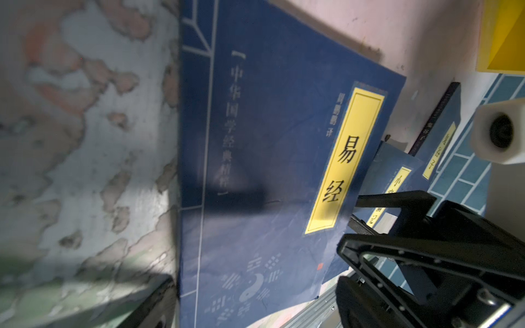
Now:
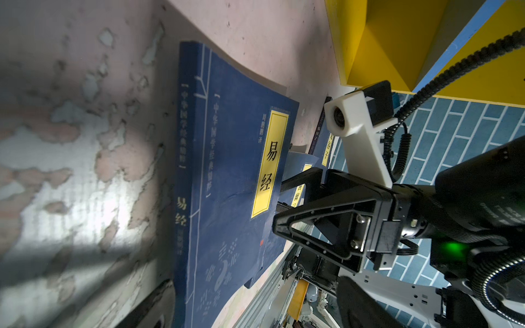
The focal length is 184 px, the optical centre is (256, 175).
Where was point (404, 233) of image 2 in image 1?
out of view
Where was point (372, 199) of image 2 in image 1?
moved
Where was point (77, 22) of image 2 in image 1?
out of view
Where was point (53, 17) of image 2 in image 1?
out of view
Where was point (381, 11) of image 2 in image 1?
out of view
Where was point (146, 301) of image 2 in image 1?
on the gripper
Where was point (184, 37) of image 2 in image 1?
out of view
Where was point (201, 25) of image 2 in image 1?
out of view
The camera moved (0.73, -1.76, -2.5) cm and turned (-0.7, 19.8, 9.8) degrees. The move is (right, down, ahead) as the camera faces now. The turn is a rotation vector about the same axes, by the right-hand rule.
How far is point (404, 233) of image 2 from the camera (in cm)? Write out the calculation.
In image 1: out of view, so can't triangulate
Estimated depth ≈ 17.3 cm
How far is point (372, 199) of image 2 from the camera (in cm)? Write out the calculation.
In image 1: it moved, so can't triangulate
Estimated depth ≈ 15.5 cm
